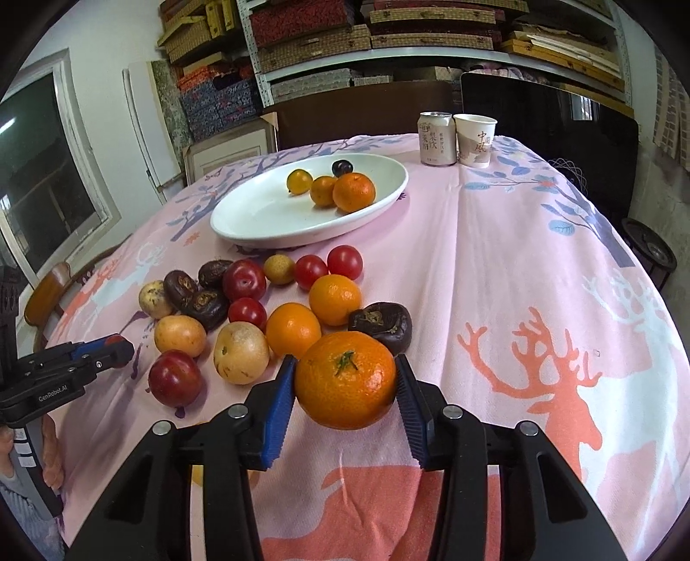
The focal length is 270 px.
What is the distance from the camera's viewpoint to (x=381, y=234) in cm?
26.3

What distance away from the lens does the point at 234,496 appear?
42 millimetres

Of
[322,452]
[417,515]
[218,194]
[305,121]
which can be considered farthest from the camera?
[305,121]

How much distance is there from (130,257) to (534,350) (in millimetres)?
555

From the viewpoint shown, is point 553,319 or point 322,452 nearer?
point 322,452

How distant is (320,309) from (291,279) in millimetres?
61

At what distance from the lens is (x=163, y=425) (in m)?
0.060

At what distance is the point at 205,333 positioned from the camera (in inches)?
7.48

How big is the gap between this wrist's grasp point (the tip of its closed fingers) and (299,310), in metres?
0.058

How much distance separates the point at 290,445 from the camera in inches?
5.17

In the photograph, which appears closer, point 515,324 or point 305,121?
point 515,324

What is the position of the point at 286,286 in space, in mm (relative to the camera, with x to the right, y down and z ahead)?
(-53, -7, 231)

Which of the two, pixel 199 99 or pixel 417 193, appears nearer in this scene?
pixel 417 193

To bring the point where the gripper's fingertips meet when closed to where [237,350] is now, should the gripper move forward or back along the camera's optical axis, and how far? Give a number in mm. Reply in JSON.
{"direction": "forward", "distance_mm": 22}

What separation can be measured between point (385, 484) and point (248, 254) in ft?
0.848

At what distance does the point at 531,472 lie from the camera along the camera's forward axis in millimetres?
44

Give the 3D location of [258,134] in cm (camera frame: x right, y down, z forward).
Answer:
(-43.2, -79.0, 108.9)

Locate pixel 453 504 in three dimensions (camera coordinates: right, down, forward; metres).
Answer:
(0.023, 0.045, 0.040)

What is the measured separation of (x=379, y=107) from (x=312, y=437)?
122.5 cm

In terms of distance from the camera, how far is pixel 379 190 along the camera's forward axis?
1.058ft

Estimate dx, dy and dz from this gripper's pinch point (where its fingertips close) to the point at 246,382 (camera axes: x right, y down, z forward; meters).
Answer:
(-0.064, 0.020, 0.025)

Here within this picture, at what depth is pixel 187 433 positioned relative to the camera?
0.065m

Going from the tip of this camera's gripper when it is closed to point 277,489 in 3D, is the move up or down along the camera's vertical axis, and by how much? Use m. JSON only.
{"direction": "down", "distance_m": 0.068}

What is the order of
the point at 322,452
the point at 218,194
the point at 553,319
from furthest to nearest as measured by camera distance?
the point at 218,194 > the point at 553,319 > the point at 322,452

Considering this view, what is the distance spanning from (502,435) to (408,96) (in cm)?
123.0

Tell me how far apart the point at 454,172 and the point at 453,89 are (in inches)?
33.96

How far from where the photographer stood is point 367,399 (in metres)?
0.094
